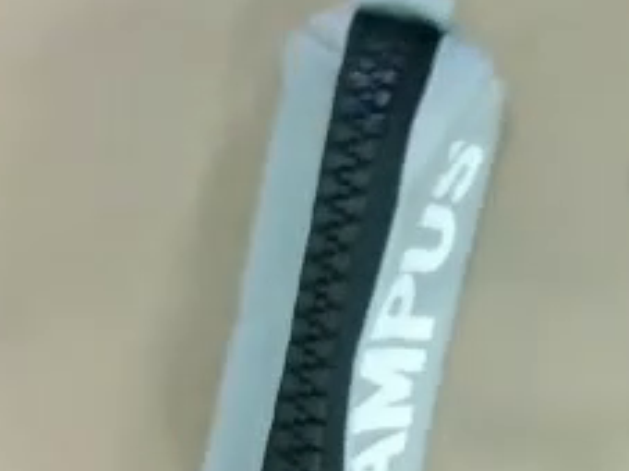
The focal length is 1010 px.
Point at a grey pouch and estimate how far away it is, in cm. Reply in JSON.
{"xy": [350, 297], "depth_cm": 27.1}
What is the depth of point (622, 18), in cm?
36.3
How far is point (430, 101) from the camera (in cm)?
28.3
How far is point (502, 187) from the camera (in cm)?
36.5
